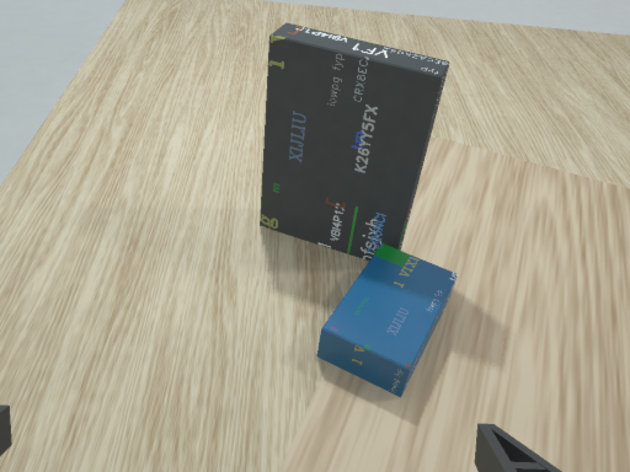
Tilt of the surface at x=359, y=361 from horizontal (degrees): 90
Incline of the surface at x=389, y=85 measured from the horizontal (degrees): 90
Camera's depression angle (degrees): 40
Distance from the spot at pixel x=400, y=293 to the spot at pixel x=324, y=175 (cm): 8.2
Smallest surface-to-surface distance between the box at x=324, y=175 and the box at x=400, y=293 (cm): 0.6
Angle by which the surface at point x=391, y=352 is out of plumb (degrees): 89
